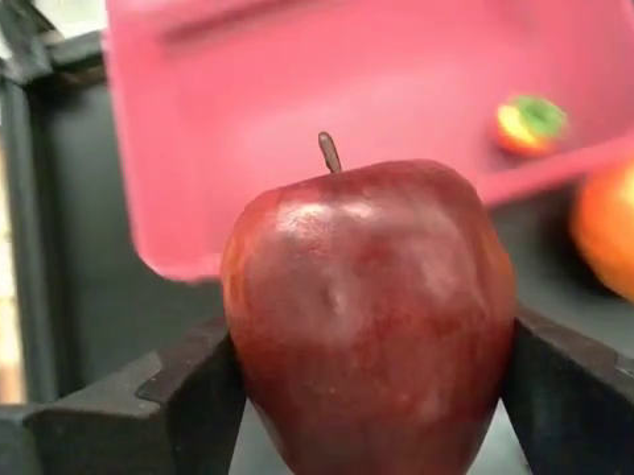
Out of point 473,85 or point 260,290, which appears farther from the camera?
point 473,85

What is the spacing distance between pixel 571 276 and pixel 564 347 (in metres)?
0.190

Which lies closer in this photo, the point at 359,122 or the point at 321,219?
the point at 321,219

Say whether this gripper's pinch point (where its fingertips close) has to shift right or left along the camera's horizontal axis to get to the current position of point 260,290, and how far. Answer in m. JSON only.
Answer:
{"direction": "left", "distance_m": 0.025}

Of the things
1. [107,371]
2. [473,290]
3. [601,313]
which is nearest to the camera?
[473,290]

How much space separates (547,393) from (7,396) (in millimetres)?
292

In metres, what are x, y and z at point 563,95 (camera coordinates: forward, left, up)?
(0.252, -0.149, 0.086)

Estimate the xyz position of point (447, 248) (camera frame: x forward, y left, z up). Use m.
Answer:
(0.076, -0.024, -0.002)

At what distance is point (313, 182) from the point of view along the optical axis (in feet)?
0.277

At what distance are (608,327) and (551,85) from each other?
148 millimetres

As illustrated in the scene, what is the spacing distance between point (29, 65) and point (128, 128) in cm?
13.6

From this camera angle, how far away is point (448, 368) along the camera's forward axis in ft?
0.252

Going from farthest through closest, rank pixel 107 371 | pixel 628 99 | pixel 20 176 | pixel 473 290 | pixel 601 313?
pixel 20 176 → pixel 107 371 → pixel 601 313 → pixel 628 99 → pixel 473 290

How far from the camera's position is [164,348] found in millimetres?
77

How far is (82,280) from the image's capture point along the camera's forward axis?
27.2cm

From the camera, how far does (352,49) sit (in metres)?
0.283

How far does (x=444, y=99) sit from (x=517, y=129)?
55 millimetres

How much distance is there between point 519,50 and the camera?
268mm

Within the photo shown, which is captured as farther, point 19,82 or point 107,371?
point 19,82

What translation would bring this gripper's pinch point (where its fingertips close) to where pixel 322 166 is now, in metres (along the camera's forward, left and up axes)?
(0.158, 0.010, 0.064)

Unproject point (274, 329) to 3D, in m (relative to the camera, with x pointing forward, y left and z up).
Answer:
(0.079, 0.008, -0.017)

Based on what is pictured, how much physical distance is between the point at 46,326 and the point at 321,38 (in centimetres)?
24.8

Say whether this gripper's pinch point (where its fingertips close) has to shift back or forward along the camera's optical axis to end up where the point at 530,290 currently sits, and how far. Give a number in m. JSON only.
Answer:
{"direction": "forward", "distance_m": 0.128}

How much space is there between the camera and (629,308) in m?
0.228

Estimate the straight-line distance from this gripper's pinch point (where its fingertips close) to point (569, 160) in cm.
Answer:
13.6

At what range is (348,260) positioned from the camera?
0.248 ft

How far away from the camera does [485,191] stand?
0.604 feet
